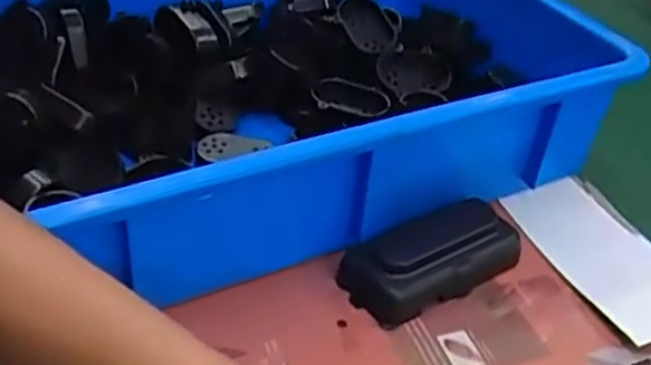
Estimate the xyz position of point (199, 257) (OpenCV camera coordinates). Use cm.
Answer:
(-6.3, 3.8, 38.5)

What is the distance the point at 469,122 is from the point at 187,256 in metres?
0.167

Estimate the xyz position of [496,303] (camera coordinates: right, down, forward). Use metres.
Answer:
(0.096, 0.068, 0.433)

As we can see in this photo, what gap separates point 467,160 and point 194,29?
8.74 inches

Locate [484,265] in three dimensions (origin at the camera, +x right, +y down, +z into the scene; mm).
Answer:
(90, 47, 434)

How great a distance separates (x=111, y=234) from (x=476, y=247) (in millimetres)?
200

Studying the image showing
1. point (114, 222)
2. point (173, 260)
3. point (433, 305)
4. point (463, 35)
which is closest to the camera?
point (114, 222)

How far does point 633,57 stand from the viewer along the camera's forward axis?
1.526 ft

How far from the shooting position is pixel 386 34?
0.569 m

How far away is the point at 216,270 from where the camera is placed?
399 millimetres

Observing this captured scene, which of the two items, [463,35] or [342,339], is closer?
[342,339]

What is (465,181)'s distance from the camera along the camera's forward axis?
454 millimetres

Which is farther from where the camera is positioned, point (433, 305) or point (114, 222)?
point (433, 305)

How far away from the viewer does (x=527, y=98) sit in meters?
0.429

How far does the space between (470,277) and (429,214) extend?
4.6 cm

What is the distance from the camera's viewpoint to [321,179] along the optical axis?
38.5cm

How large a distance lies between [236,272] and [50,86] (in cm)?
17.0

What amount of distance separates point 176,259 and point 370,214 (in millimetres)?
111

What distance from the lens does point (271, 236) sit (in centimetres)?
39.8

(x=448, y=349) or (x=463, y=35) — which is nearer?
(x=448, y=349)

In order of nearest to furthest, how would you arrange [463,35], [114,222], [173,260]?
[114,222], [173,260], [463,35]

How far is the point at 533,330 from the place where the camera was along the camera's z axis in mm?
414

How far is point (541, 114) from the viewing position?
444 mm
